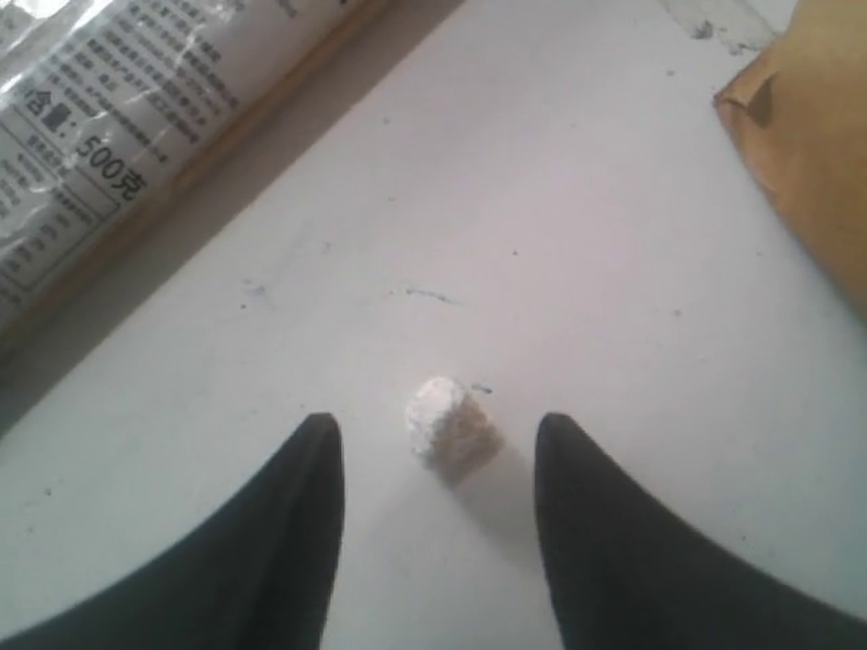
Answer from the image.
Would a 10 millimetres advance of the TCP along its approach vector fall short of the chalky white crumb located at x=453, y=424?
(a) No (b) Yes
b

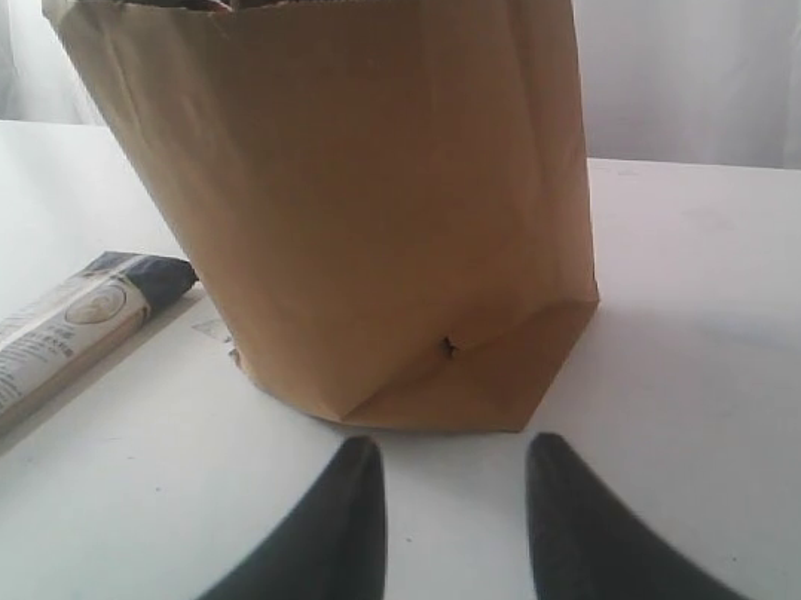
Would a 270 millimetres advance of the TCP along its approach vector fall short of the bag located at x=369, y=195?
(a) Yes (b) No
b

